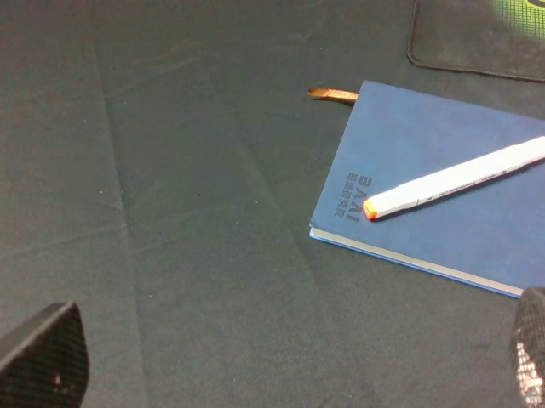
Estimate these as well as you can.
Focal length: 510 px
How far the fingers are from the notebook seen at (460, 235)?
281 mm.
